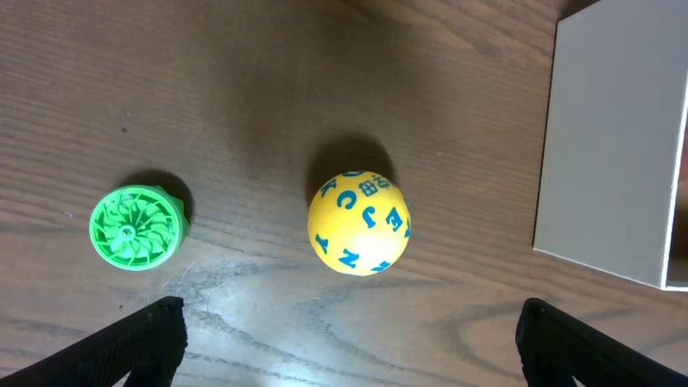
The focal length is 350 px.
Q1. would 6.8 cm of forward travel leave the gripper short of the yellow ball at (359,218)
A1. yes

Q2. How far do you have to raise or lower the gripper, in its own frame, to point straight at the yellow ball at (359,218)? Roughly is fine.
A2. The TCP, moving up or down in gripper coordinates to center on the yellow ball at (359,218), needs to go 1 in down.

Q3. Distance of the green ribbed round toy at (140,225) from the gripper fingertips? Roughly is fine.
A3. The green ribbed round toy at (140,225) sits 6 in from the gripper's fingertips.

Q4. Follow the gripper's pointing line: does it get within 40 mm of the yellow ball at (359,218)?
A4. yes

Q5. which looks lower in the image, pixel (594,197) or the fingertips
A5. In the image, the fingertips appear lower than pixel (594,197).

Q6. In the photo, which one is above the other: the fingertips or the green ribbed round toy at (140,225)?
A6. The green ribbed round toy at (140,225) appears above the fingertips in the photo.

